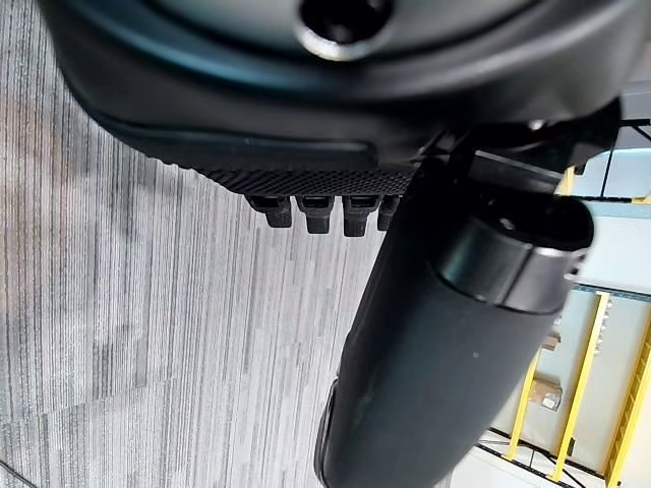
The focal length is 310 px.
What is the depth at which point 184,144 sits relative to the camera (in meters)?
0.060

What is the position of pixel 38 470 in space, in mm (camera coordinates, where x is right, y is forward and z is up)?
(-549, 546, -387)

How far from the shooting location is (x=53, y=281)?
52.8 centimetres

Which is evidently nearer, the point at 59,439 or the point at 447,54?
the point at 447,54

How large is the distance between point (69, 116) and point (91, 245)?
21.7 centimetres

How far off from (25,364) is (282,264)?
59.3 cm

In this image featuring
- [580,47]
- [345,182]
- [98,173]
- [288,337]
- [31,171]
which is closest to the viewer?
[580,47]

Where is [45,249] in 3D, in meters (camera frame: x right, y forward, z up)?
(-0.491, 0.512, 0.011)

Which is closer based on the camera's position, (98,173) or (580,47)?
(580,47)

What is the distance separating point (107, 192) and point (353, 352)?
665mm

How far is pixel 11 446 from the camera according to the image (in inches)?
20.08

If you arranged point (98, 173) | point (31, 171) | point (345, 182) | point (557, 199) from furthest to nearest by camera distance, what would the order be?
point (98, 173) → point (31, 171) → point (345, 182) → point (557, 199)

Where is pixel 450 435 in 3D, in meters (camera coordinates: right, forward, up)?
(0.026, 0.074, -0.042)

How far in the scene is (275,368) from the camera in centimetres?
103.9

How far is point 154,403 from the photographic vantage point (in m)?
0.714

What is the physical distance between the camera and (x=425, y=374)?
0.068 m

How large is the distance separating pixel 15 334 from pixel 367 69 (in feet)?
2.351

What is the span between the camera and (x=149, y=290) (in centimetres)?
65.8

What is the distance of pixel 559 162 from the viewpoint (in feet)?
0.187

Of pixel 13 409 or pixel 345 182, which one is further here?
pixel 13 409

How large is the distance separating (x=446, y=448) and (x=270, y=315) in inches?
36.98

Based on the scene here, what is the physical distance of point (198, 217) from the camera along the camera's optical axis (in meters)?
0.717

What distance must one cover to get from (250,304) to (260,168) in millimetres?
873
